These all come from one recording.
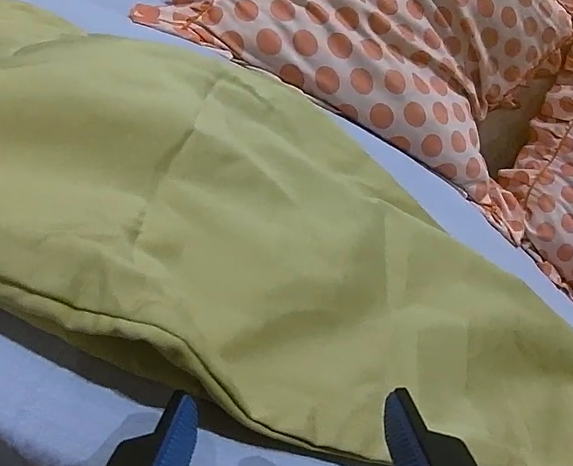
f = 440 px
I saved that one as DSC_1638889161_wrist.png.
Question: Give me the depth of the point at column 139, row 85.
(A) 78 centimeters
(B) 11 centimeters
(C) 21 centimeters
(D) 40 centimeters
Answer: (C)

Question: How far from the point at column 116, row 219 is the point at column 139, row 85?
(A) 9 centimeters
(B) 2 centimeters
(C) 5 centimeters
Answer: (A)

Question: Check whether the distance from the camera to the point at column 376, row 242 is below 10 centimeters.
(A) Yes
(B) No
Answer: (B)

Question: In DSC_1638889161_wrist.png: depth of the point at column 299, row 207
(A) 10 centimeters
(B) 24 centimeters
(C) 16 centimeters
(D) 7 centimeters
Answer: (B)

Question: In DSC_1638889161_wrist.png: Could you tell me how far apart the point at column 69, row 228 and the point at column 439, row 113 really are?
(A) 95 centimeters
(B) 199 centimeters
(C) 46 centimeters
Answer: (C)

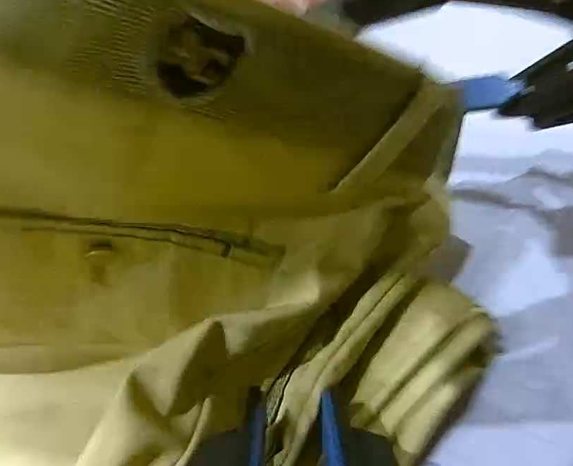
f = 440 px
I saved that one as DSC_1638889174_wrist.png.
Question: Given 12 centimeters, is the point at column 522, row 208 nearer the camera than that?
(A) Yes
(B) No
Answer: (B)

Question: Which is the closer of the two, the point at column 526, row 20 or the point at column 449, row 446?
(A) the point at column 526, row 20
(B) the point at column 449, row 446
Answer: (B)

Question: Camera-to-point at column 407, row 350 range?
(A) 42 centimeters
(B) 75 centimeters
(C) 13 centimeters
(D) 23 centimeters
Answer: (C)

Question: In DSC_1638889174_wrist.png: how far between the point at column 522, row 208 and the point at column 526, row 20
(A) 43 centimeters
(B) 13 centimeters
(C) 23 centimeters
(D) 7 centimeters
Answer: (A)

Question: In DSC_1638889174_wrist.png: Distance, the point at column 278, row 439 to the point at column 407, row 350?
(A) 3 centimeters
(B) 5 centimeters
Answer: (B)

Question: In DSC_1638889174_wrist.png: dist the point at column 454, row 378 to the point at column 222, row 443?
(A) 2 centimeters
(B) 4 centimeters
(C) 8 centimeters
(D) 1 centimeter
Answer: (C)

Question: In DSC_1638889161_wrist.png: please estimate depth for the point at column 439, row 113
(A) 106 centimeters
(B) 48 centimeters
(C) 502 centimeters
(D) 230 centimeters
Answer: (B)

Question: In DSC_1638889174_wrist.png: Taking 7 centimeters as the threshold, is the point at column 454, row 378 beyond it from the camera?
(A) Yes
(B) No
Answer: (A)

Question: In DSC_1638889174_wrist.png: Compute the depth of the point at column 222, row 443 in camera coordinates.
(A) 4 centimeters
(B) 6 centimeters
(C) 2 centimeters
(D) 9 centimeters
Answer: (D)

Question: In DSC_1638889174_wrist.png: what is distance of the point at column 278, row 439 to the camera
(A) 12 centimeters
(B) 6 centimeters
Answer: (A)

